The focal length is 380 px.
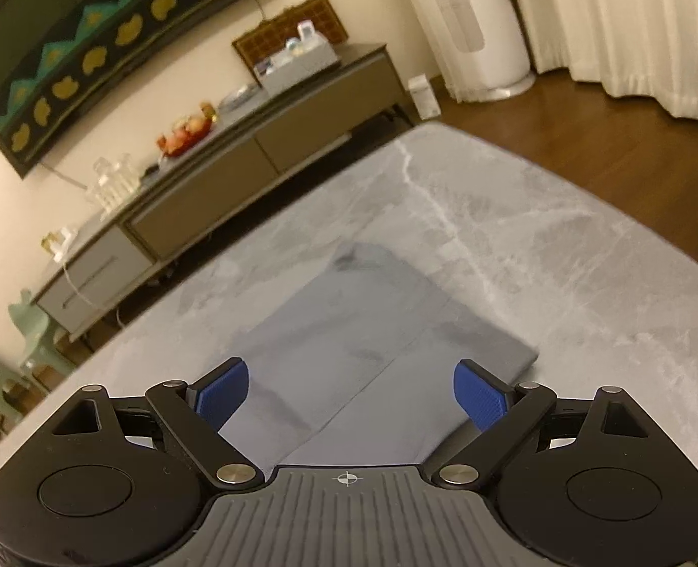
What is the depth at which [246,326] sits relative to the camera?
1.228 feet

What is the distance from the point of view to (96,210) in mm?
1458

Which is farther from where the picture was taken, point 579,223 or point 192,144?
point 192,144

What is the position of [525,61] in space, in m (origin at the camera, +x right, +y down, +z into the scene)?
(0.752, -0.957, 1.286)

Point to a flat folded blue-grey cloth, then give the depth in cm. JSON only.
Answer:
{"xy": [369, 314], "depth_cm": 31.2}

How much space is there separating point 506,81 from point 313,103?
812mm

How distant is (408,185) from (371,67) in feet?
3.38

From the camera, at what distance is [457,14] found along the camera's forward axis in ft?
3.68

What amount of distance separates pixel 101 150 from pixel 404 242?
5.304 feet

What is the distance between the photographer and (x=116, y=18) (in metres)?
0.98

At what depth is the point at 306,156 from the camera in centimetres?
132.5

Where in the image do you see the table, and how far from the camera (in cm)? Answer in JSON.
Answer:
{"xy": [546, 244], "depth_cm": 27.3}

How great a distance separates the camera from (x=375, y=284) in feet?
1.09

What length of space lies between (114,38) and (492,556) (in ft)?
5.54

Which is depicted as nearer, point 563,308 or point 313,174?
point 563,308

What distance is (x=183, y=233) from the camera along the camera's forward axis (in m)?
1.34

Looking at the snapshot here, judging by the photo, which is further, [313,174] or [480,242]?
[313,174]

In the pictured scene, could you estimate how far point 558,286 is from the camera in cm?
24.4

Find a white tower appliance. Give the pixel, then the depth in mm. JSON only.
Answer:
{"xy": [476, 26], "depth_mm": 1139}

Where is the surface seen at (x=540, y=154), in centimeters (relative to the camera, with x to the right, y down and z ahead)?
(61.6, -41.9, 105.2)
